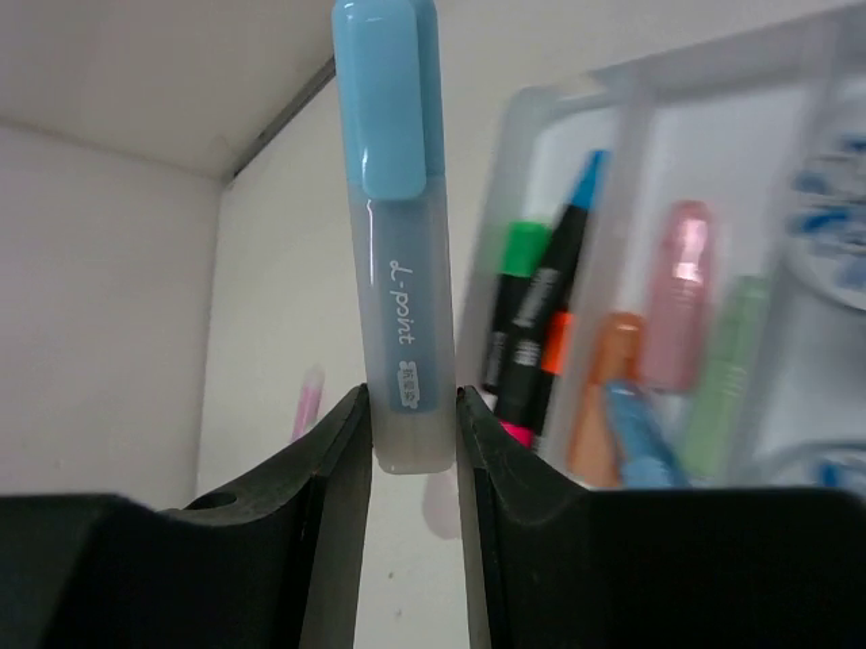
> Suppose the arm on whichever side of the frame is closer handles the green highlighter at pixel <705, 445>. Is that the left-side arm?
no
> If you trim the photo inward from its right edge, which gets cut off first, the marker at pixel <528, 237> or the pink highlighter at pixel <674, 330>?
the pink highlighter
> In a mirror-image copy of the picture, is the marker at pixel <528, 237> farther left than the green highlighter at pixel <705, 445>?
no
